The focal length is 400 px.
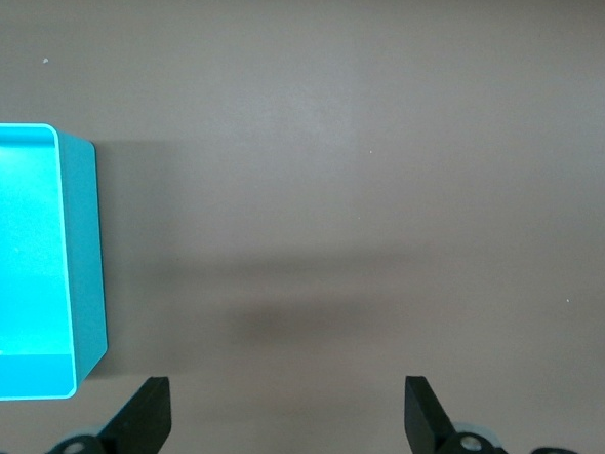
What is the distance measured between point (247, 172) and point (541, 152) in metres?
0.41

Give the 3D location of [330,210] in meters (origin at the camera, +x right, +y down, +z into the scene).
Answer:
(0.039, -0.023, 0.546)

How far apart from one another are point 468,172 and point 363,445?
43.6 centimetres

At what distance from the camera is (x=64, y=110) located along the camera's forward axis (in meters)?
0.52

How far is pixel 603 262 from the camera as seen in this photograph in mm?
567

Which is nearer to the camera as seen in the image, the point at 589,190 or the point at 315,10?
the point at 315,10

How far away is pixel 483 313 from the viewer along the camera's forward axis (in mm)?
573

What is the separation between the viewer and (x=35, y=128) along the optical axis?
0.43m

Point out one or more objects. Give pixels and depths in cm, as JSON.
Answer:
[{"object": "teal bin", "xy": [83, 249], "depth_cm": 49.5}]

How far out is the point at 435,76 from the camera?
52.3 cm

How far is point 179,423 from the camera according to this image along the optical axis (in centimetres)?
58.7

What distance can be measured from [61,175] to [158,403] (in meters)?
0.39

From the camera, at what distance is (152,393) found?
136 millimetres

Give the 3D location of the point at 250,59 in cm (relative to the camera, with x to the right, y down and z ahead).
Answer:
(-6.6, -21.6, 51.4)

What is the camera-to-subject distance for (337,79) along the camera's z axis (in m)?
0.52

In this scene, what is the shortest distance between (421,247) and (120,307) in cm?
43.1

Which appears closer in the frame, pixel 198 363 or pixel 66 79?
pixel 66 79
